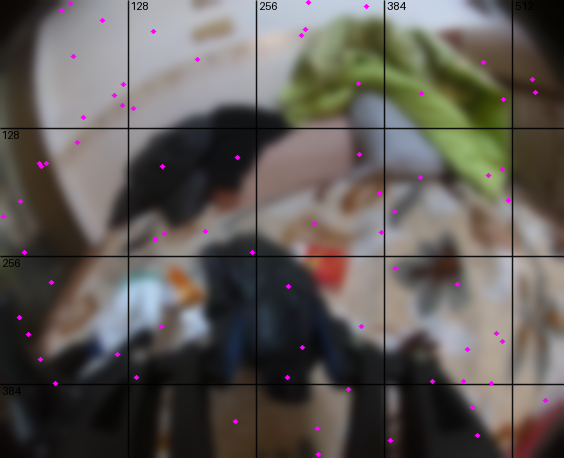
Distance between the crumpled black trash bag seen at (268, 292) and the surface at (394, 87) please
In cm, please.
64.8 cm.

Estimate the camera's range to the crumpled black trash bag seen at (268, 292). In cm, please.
10.3 cm.

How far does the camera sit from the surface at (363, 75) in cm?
46.1 cm.

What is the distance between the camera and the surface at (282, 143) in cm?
59.1 cm.

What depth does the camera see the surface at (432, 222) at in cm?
31.8 cm.

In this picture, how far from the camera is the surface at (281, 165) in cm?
60.0 cm.

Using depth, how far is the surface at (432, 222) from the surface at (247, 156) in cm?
50.9 cm.

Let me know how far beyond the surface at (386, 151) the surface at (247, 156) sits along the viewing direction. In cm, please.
15.1 cm.

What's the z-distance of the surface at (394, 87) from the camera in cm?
41.9 cm.

